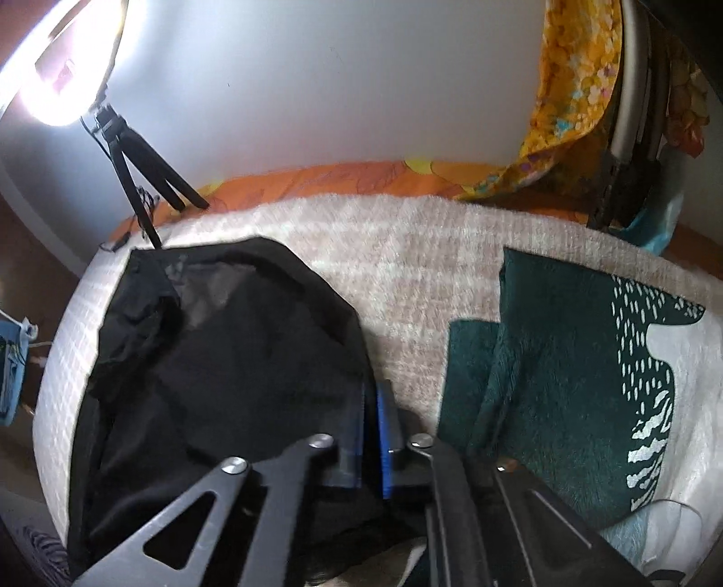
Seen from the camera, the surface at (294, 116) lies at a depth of 21.6cm.
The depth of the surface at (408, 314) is 16.2cm.
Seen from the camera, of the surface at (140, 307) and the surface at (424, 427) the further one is the surface at (140, 307).
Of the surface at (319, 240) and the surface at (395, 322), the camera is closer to the surface at (395, 322).
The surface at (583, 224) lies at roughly 17.2cm from the camera.
